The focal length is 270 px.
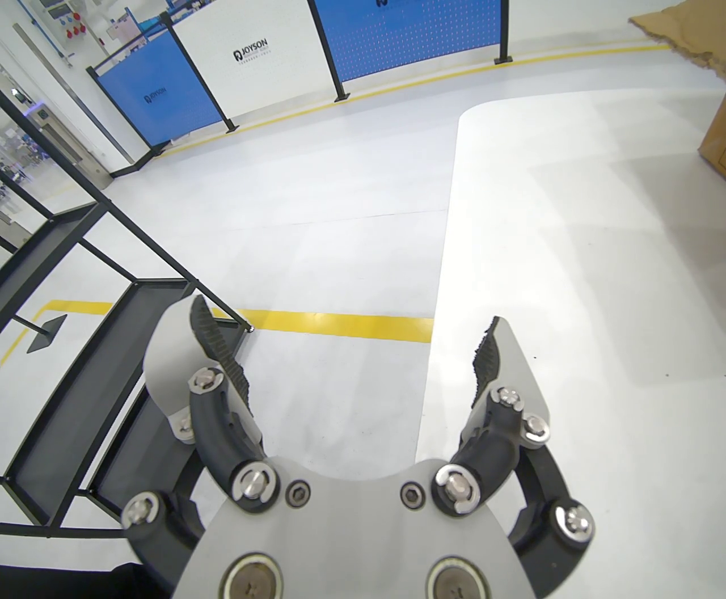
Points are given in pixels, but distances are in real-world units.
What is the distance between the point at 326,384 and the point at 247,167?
2.069 metres

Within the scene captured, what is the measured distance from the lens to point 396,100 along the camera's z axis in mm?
2122

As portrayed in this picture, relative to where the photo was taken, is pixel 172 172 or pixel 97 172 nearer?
pixel 172 172

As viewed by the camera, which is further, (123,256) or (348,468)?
(123,256)

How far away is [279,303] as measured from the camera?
4.048 feet

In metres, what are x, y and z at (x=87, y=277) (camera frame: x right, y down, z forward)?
(-2.101, -0.231, 2.038)

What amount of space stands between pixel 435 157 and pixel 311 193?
757 millimetres

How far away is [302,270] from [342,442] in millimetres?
787

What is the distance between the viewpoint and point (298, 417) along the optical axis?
0.920 meters

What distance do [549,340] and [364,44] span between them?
9.908 ft

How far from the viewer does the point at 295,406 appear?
0.944m

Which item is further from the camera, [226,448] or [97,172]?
[97,172]

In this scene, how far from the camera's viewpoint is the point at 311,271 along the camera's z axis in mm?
1286

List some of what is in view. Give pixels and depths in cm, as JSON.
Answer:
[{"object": "black metal rack", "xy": [85, 364], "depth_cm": 85.4}]

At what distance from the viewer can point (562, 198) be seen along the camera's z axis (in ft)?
0.760

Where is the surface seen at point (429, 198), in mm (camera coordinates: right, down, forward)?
(380, -535, 1333)

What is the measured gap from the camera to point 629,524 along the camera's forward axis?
11.8 centimetres

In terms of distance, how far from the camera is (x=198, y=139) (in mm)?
3225
